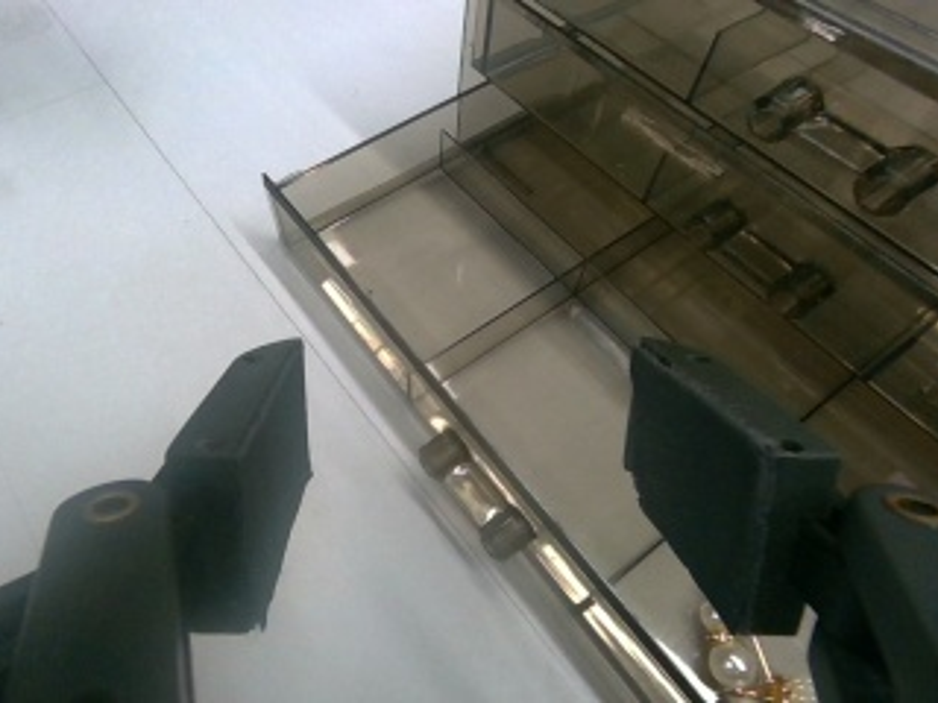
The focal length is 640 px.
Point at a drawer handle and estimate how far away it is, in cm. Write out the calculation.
Position in the image: (898, 171)
Edge pixels: (756, 97), (918, 193)
Size in the image = √((918 - 756)² + (193 - 97)²) = 188 px
True size ≈ 3.6 cm
Distance from the camera = focal length × true size / size in the image = 640 × 3.6 / 188 = 12.3 cm
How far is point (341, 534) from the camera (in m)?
0.170
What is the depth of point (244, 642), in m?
0.156
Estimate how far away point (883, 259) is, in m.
0.134
